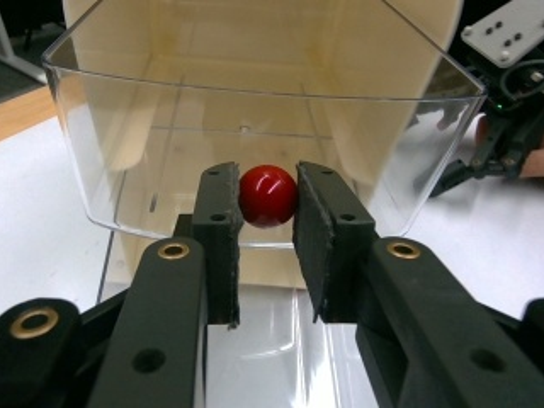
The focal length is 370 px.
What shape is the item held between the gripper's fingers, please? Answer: Round, like a ball.
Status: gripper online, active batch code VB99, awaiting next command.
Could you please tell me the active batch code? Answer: The active batch code is VB99.
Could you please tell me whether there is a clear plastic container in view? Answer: Yes, there is a clear plastic container in view.
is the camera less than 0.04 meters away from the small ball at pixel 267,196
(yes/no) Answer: No.
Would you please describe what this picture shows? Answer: A black two-fingered gripper holds a shiny red ball in front of a clear plastic container on a white surface, with part of another dark robotic device at the right.
